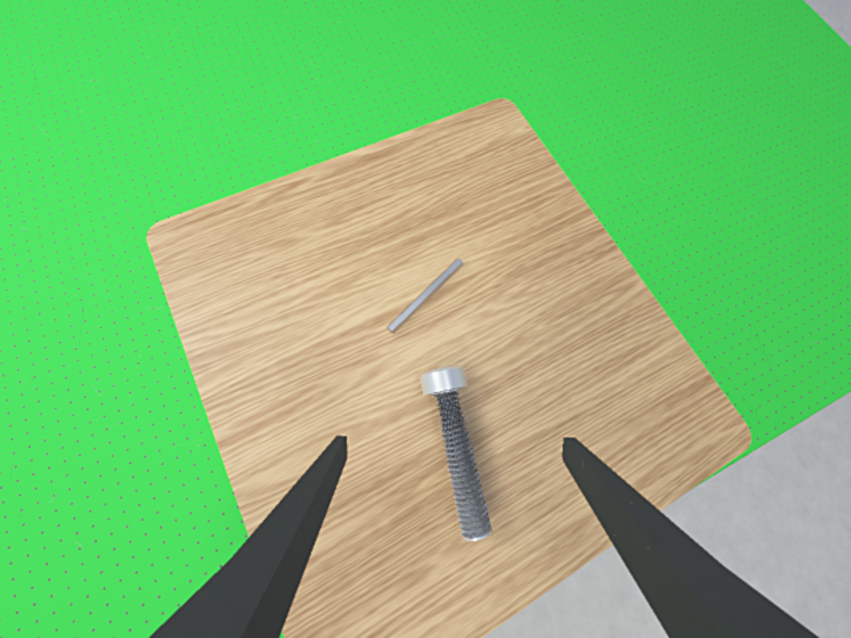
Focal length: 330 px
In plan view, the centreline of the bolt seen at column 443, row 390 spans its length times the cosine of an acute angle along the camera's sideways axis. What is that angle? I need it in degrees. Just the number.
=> 78
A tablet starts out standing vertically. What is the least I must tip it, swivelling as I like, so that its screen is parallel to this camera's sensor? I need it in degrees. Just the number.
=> 74
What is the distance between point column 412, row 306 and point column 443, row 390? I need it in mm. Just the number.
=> 71
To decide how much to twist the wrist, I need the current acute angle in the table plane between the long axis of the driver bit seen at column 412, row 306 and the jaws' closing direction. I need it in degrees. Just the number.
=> 47
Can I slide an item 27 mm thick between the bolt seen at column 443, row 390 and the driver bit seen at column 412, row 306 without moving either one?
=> yes
